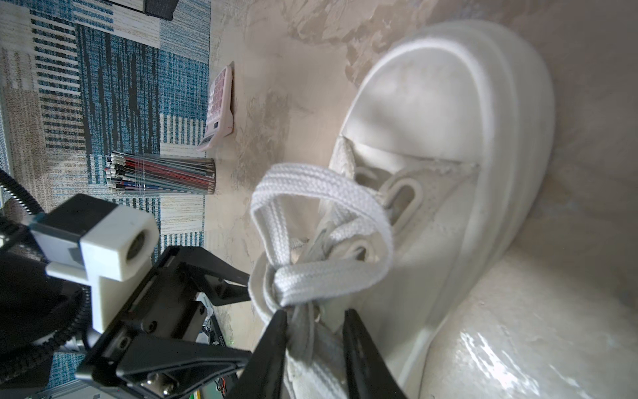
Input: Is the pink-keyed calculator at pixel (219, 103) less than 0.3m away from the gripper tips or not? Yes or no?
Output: No.
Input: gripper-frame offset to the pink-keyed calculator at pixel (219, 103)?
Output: Left by 0.166m, up by 0.046m, forward by 0.370m.
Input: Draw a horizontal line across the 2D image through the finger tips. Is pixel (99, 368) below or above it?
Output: Below.
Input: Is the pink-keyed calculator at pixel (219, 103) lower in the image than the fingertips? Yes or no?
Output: No.
